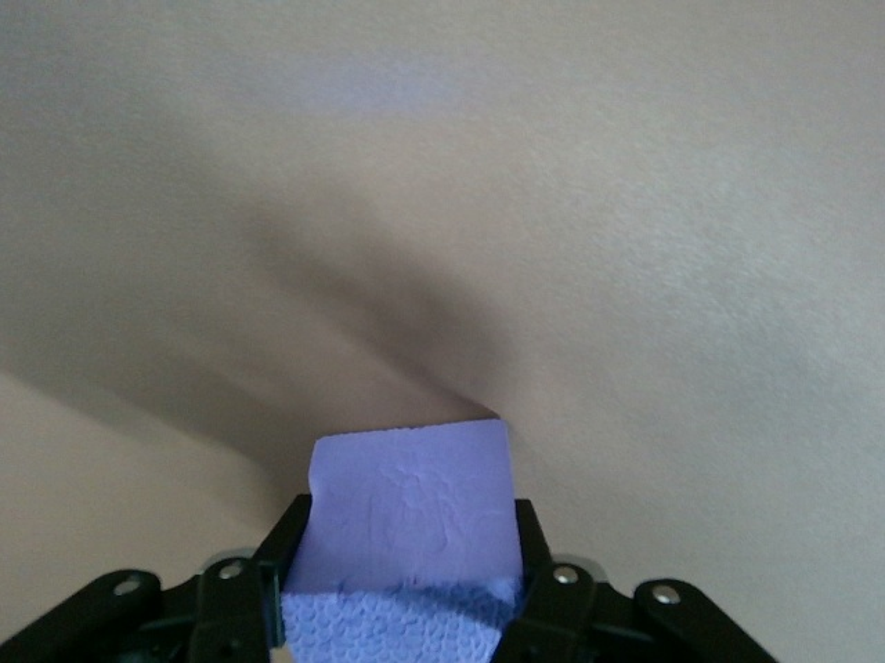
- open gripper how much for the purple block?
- roughly 2.1 inches
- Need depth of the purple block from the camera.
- The purple block sits about 5.5 inches away.
